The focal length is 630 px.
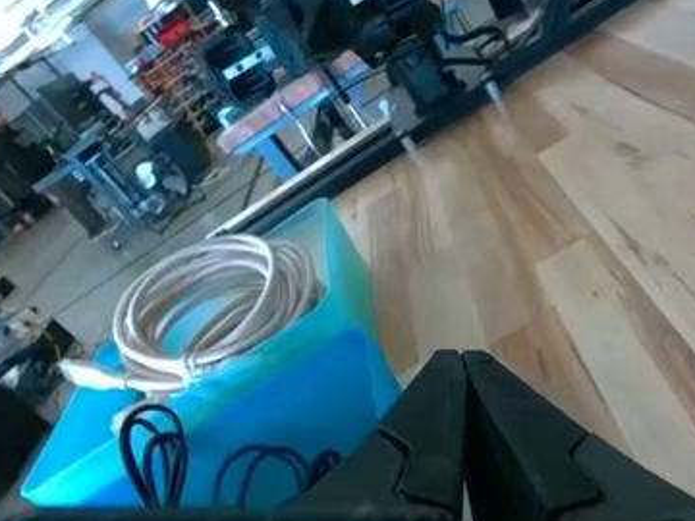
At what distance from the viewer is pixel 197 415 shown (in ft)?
1.301

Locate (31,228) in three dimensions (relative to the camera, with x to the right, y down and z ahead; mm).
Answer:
(-2438, -243, 5149)

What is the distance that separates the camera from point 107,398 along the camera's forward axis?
54.0 centimetres

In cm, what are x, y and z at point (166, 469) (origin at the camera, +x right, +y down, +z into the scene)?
(-9.5, 11.2, 34.1)

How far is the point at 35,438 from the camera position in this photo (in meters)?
3.497

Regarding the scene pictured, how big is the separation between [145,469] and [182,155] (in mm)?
4995

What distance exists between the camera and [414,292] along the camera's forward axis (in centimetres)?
46.3

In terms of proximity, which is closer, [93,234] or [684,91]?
[684,91]

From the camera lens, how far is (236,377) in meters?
0.387

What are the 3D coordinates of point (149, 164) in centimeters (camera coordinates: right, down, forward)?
(-151.0, -73.5, 504.7)

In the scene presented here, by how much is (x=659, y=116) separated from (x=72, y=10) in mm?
4992

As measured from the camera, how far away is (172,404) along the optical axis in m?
0.397

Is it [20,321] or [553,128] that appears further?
[20,321]

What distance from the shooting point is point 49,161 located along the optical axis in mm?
4912

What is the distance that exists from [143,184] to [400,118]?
466.7cm

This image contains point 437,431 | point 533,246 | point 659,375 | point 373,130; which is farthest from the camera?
point 373,130

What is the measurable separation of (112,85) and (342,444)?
5.009 m

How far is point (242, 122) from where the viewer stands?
1.726 m

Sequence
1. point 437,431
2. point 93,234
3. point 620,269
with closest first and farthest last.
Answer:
point 437,431, point 620,269, point 93,234

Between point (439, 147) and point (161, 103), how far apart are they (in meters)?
4.662

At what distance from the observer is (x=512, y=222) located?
45.1 centimetres

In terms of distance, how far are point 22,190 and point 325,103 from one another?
3.992 meters

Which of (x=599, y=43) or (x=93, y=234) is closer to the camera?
(x=599, y=43)
